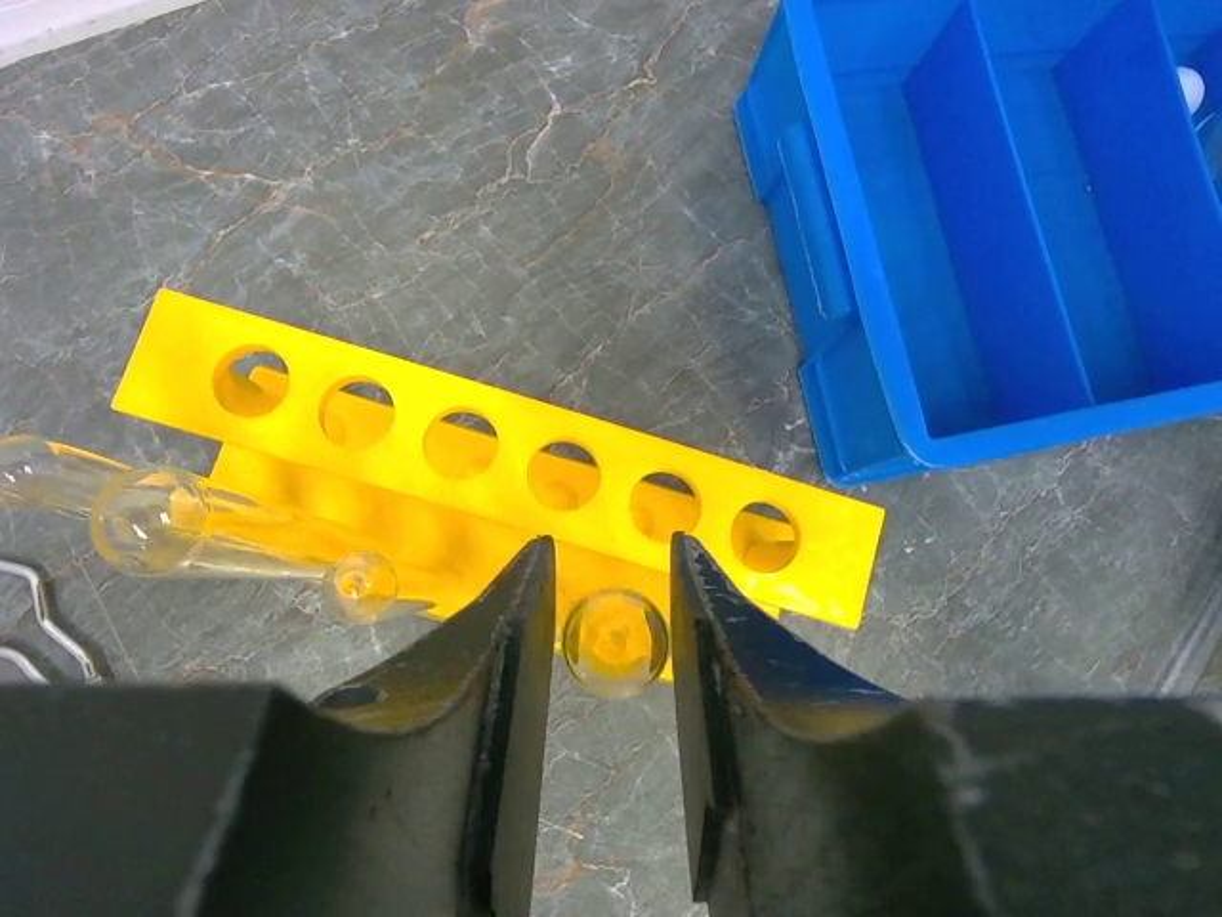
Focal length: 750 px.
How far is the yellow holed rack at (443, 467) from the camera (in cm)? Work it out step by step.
Actual span ≈ 22.8 cm
Edge pixels: (115, 395), (858, 620)
Span in the image = √((858 − 115)² + (620 − 395)²) = 776 px
Distance = focal length × actual span / span in the image = 750 × 22.8 / 776 = 22.0 cm
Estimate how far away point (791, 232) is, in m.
0.320
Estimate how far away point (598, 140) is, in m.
0.342
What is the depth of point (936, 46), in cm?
32.8
